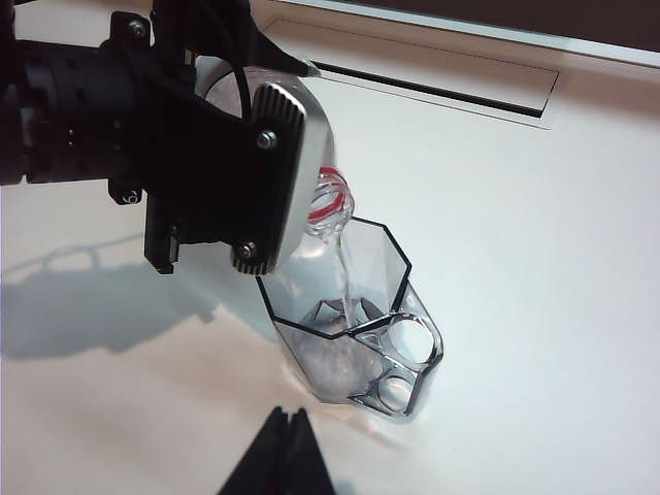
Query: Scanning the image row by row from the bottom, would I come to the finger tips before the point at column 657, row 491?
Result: No.
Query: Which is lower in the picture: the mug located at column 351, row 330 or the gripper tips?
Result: The gripper tips.
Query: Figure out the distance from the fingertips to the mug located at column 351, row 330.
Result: Approximately 12.3 cm.
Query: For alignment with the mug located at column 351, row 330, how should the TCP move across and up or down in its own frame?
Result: Right: 1.4 cm, then down: 6.5 cm.
